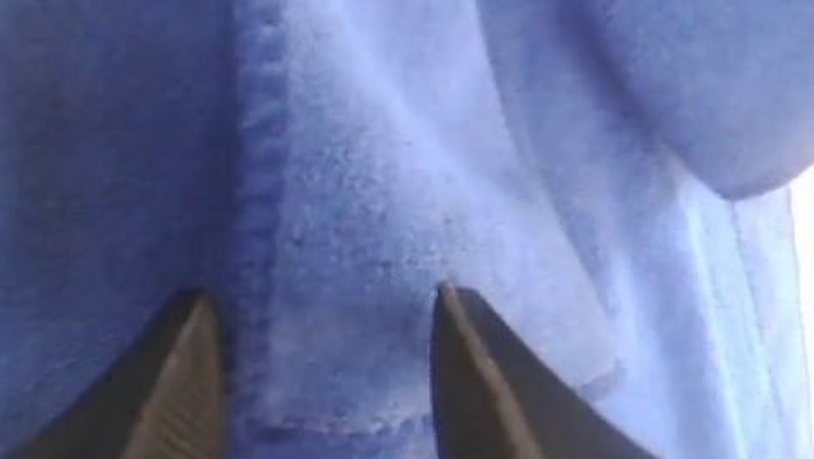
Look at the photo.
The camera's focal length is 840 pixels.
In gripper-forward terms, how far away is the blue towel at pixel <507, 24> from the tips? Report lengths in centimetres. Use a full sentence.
In the pointing direction, the distance still to close between the jaws and the blue towel at pixel <507, 24> is 8.3 cm.
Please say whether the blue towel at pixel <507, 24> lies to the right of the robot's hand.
Yep
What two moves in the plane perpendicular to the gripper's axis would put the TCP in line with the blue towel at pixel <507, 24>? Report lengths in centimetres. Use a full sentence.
The sideways and vertical offset from the gripper's axis to the blue towel at pixel <507, 24> is 4.1 cm to the right and 2.6 cm up.
